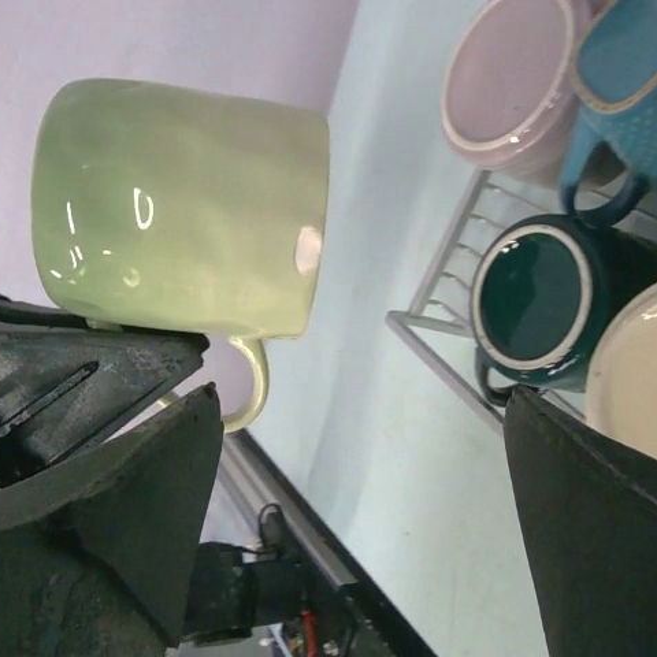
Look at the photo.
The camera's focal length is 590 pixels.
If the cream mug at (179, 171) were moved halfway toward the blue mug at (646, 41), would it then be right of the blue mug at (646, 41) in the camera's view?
no
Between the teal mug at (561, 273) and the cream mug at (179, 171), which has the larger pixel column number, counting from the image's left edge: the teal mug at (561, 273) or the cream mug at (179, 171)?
the teal mug
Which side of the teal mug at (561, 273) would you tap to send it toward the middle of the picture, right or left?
right
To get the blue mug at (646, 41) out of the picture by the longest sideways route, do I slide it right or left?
left
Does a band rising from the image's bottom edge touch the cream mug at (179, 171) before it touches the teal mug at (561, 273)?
no
